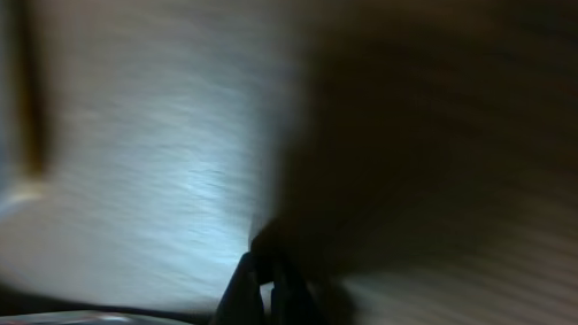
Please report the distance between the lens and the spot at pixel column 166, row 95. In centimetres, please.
8.3 centimetres
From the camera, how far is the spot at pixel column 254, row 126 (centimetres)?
8.4 centimetres
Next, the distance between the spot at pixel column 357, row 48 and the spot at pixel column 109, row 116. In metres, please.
0.059 metres
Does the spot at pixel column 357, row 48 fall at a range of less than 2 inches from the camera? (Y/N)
N
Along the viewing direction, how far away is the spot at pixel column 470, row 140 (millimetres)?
80 millimetres
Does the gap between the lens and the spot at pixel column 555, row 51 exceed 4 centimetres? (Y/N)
Y
